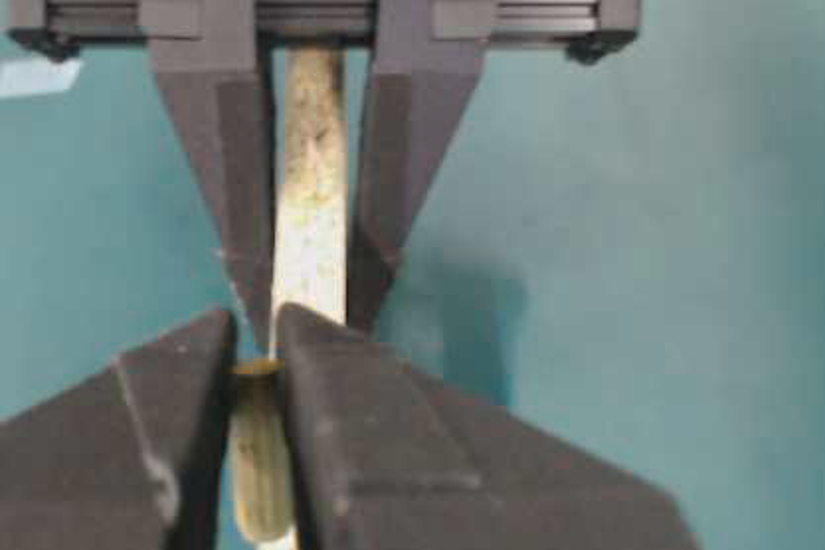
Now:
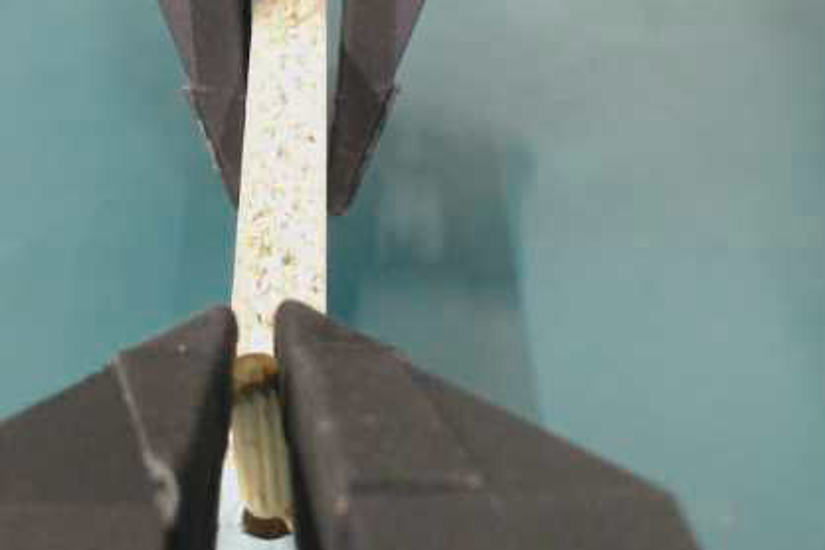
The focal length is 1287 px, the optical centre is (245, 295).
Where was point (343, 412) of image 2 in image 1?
on the gripper
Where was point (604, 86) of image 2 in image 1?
[595, 219]
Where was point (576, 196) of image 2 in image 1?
[565, 329]
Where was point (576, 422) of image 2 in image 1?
hidden
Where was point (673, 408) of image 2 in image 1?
hidden
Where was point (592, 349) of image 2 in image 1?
hidden
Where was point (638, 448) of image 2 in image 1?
out of view
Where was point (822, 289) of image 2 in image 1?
[782, 430]
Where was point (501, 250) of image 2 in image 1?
[495, 379]
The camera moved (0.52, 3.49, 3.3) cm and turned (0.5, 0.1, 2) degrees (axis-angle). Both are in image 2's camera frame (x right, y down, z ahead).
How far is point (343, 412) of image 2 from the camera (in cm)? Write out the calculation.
Same point in image 1: it moves with the camera, so can't triangulate
Depth by eye ≈ 11.2 cm
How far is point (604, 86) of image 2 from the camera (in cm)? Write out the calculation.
Same point in image 1: (595, 219)
Lens distortion: small
Without the rotation = (595, 219) rotated by (-0.5, -0.1, -2) degrees = (590, 218)
Parallax in y = 218 − 86 = 132 px
Pixels from centre = 218 − 295 = -77 px
Depth = (focal length × move down − pixels from centre × move ahead) ÷ parallax = (1287 × 3.49 − (-77) × 3.3) ÷ 132 = (4491.63 − (-254.1)) ÷ 132 = 4745.73 ÷ 132 = 36.0 cm
